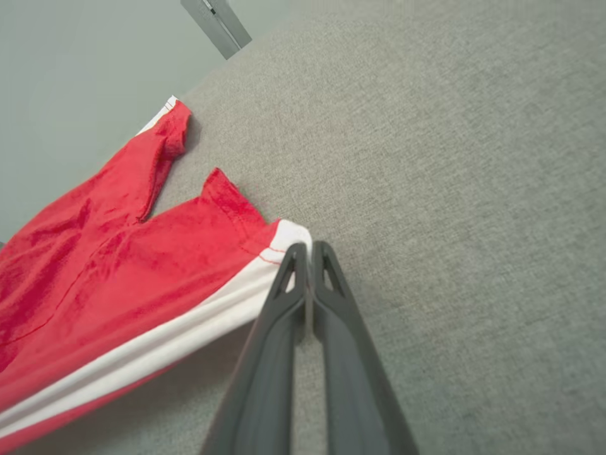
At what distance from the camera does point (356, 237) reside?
0.144 m

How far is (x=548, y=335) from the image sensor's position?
0.322 ft

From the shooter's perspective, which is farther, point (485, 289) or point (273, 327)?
point (485, 289)

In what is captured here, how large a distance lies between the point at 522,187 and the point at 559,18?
9.8 cm

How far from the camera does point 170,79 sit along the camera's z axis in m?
0.699

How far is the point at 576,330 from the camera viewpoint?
9.5cm

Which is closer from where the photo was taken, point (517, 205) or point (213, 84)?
point (517, 205)

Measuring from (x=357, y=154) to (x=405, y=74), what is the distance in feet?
0.190

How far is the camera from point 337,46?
0.762 feet

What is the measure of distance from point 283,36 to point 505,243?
0.927ft

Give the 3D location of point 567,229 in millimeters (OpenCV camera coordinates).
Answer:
(91, 1, 106)

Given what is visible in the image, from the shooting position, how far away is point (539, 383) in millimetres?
95

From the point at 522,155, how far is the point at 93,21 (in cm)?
78.7

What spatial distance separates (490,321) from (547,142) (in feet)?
0.244

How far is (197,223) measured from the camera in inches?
7.40

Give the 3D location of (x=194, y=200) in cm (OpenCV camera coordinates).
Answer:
(-7.0, -1.7, 19.8)

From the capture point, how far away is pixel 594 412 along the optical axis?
0.283 ft

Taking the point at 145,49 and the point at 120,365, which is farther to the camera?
the point at 145,49

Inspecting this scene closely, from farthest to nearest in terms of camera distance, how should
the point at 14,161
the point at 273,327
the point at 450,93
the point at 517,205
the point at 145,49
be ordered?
the point at 14,161
the point at 145,49
the point at 450,93
the point at 517,205
the point at 273,327

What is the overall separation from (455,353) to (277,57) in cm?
27.0

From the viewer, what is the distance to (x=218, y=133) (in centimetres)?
25.7

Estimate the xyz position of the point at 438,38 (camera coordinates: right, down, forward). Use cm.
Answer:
(7.9, -11.0, 17.9)

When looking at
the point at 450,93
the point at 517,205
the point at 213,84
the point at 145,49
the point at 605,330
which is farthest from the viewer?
the point at 145,49
